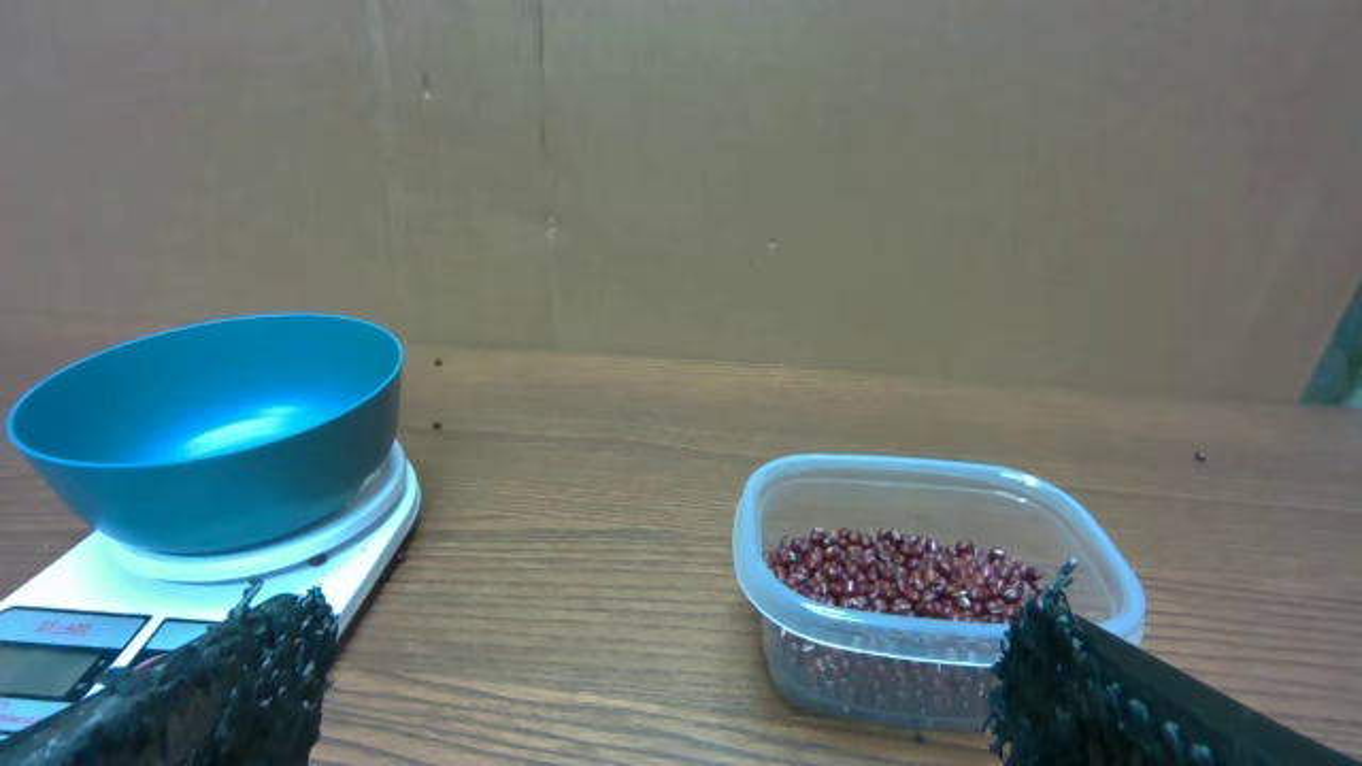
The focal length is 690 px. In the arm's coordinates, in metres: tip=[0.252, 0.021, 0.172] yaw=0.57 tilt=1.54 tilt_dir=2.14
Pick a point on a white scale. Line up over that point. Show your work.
White scale: pixel (120, 603)
Where the gripper would land: below the picture
Offset right in the picture: about -0.247 m
Offset up in the picture: about 0.162 m
Picture right, in the arm's axes = (cos(yaw), sin(yaw)) = (cos(0.57), sin(0.57)) = (0.842, 0.540)
Picture up, in the arm's axes = (-sin(yaw), cos(yaw)) = (-0.540, 0.842)
Move = offset right * picture right + offset up * picture up = -0.247 * (0.842, 0.540) + 0.162 * (-0.540, 0.842) = (-0.295, 0.003) m
Goal = tip + move = (0.252, 0.021) + (-0.295, 0.003) = (-0.043, 0.024) m
Distance to move = sqrt((-0.295)^2 + 0.003^2) = 0.295 m
Already lined up (within 0.02 m)? 0.295 >= 0.02, so no
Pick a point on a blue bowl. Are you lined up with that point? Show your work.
Blue bowl: pixel (201, 433)
Where the gripper would land: below the picture
Offset right in the picture: about -0.271 m
Offset up in the picture: about 0.270 m
Picture right, in the arm's axes = (cos(yaw), sin(yaw)) = (cos(0.57), sin(0.57)) = (0.842, 0.540)
Picture up, in the arm's axes = (-sin(yaw), cos(yaw)) = (-0.540, 0.842)
Move = offset right * picture right + offset up * picture up = -0.271 * (0.842, 0.540) + 0.270 * (-0.540, 0.842) = (-0.374, 0.081) m
Goal = tip + move = (0.252, 0.021) + (-0.374, 0.081) = (-0.122, 0.102) m
Distance to move = sqrt((-0.374)^2 + 0.081^2) = 0.383 m
Lined up (within 0.02 m)? 0.383 >= 0.02, so no
